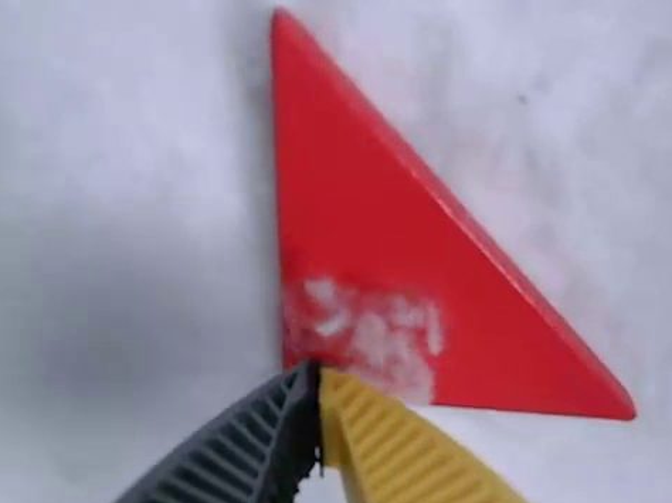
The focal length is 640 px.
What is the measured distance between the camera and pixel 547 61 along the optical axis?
10.1 cm

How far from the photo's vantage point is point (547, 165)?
0.357 feet

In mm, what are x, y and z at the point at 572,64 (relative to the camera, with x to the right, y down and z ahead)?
(37, -30, 101)

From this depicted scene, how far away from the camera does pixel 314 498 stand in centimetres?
14.7

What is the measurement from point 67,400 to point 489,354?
0.085m

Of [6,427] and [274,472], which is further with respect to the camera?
[6,427]

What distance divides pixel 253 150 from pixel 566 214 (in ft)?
0.184

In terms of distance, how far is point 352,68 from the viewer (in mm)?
102

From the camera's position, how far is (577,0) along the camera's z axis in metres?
0.096

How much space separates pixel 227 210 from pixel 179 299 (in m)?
0.021

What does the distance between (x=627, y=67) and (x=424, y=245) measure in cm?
4.4

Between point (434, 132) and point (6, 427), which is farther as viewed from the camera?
point (6, 427)

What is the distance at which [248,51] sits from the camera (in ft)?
0.329

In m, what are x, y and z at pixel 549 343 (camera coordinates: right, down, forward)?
(0.041, 0.018, 0.121)

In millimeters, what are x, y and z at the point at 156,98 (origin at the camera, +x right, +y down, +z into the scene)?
(-28, -24, 102)

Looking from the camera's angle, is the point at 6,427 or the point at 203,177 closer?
the point at 203,177

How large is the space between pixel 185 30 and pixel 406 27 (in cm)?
3.3

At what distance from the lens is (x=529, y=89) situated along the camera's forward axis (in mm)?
103

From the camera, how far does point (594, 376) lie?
0.124 metres

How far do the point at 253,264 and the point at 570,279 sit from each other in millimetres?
60

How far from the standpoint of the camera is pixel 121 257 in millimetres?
115
